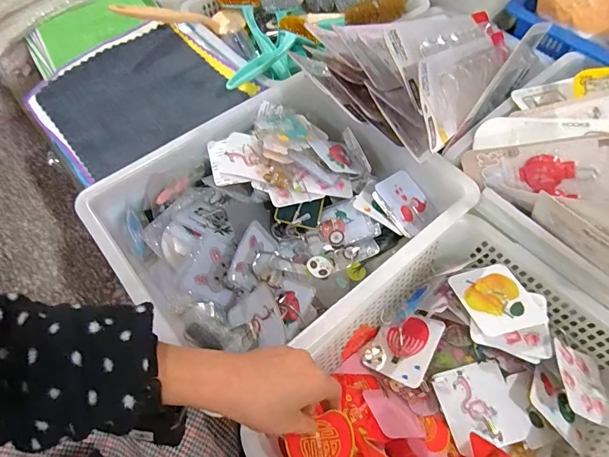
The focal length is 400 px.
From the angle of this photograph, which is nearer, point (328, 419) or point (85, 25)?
point (328, 419)

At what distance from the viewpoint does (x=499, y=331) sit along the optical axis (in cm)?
44.9

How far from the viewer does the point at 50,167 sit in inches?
44.71

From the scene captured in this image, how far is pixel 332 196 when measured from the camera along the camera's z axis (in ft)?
1.80

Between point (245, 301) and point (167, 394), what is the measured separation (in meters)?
0.17

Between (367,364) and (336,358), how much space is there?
0.04 meters

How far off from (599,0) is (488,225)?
1.494 ft

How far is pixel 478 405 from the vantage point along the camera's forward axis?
1.500ft

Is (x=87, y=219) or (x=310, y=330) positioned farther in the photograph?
(x=87, y=219)

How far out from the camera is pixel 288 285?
506 millimetres

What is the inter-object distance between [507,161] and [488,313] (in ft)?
0.60

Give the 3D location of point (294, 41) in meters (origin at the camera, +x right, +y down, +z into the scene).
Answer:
(-0.018, -0.314, 0.672)

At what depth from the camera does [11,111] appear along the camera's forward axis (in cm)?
124.6

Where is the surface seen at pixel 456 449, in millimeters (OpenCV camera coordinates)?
(162, 238, 449)

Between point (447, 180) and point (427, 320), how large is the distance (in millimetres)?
182

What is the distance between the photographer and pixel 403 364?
471mm

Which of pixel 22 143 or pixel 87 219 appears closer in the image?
pixel 87 219

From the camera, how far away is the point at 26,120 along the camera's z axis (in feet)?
4.04

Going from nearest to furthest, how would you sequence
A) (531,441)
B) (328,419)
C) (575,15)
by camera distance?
(328,419) < (531,441) < (575,15)

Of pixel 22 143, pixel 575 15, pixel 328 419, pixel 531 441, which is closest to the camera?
pixel 328 419

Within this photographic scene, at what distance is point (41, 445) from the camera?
270mm

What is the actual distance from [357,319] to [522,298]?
0.19 metres

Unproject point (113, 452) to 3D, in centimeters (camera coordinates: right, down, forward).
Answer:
(-21.1, 24.6, 43.2)
